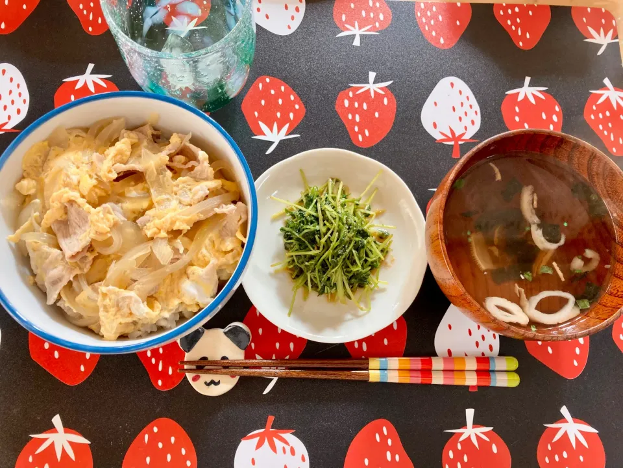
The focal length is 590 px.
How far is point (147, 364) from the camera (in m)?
0.366
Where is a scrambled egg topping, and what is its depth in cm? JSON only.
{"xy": [127, 225], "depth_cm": 31.8}
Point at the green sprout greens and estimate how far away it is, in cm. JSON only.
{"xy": [333, 242], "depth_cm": 36.4}
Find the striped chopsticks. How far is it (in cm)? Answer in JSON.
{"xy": [370, 370], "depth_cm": 36.7}
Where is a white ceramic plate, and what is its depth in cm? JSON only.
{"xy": [317, 307], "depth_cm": 37.4}
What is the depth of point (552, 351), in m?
0.386
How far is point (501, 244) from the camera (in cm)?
36.4
